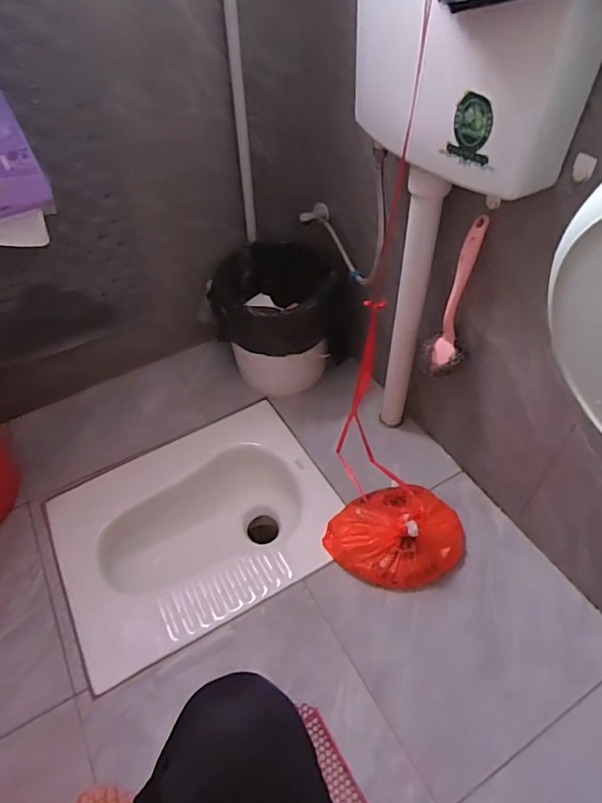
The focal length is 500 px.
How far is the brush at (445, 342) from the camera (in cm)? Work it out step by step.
Opposite edges: (476, 218), (446, 372)
Real span across the view ≈ 24.9 cm
Apparent span = √((476 - 446)² + (372 - 218)²) = 157 px
Distance = focal length × real span / apparent span = 500 × 24.9 / 157 = 79.3 cm
